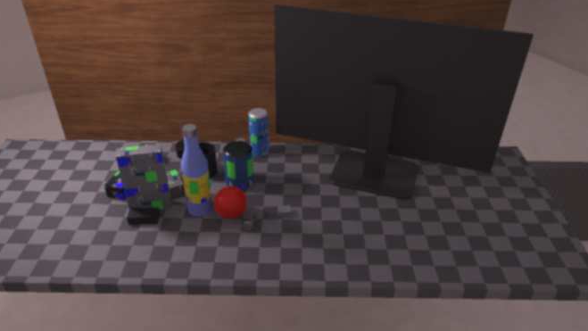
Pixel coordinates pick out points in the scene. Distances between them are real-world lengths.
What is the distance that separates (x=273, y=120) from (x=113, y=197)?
73.0 cm

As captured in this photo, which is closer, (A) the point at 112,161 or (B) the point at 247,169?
(B) the point at 247,169

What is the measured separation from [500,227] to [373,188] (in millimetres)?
316

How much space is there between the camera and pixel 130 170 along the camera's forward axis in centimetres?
110.3

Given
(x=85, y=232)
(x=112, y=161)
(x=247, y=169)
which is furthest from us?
(x=112, y=161)

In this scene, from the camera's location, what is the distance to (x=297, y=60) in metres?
1.20

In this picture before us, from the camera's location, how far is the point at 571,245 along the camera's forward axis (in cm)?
109.8

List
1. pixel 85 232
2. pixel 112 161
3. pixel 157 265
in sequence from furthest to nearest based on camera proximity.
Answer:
1. pixel 112 161
2. pixel 85 232
3. pixel 157 265

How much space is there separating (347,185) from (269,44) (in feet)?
2.05

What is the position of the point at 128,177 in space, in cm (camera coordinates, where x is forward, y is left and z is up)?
(111.3, 38.1, -2.9)

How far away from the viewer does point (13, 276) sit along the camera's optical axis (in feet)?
3.30

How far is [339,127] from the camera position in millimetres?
1264

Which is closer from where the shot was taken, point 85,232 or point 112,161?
point 85,232

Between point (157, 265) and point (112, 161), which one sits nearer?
point (157, 265)

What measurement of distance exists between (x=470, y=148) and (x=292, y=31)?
20.34 inches

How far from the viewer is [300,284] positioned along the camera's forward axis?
1.00m

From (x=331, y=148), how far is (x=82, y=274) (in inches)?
29.32

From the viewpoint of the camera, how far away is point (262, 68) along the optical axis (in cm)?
167.2

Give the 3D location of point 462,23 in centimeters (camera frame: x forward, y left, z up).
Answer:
(157.7, -54.6, 45.9)

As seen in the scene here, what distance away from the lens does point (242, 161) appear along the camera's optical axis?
3.938 ft

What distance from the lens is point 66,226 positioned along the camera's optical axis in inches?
44.65

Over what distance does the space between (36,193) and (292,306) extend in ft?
3.39

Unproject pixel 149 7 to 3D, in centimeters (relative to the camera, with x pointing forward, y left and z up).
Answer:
(155.7, 46.2, 50.5)
